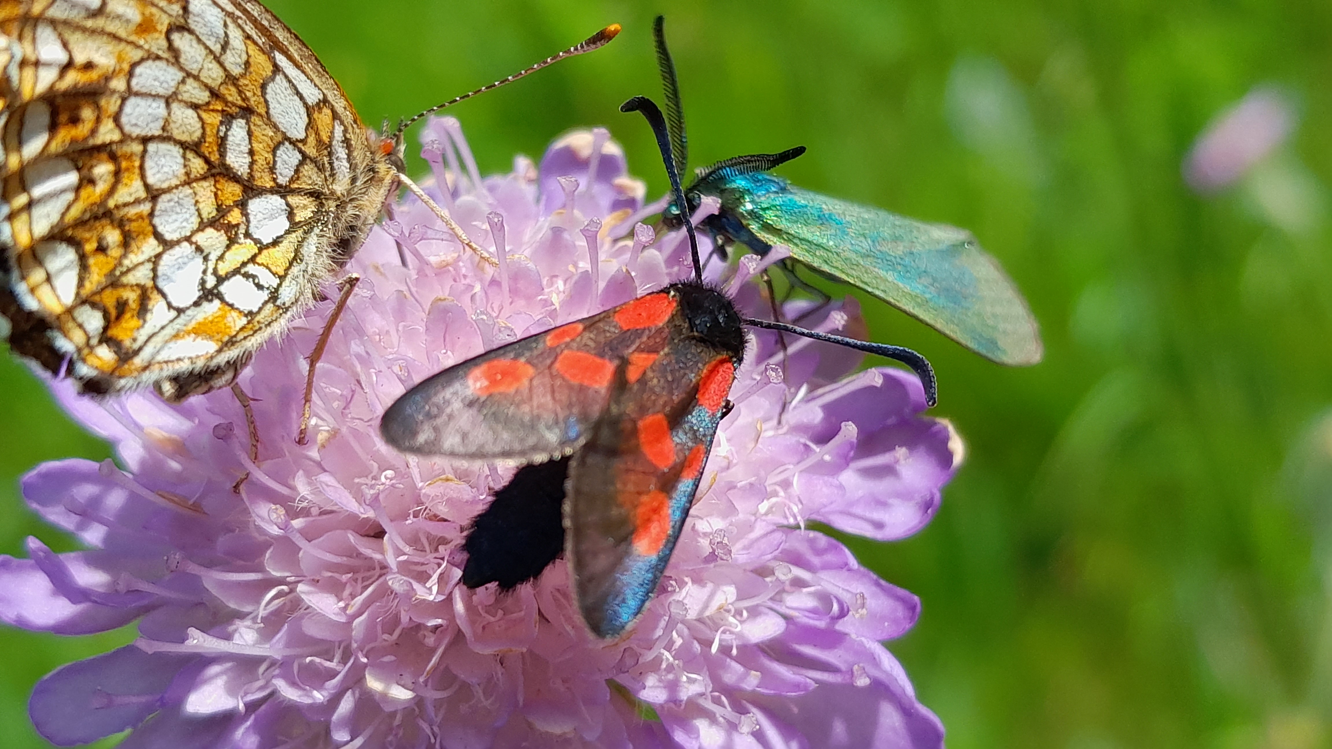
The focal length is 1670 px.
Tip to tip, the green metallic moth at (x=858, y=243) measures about 0.019 m.
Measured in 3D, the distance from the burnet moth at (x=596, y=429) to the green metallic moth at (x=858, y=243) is 0.022 m.
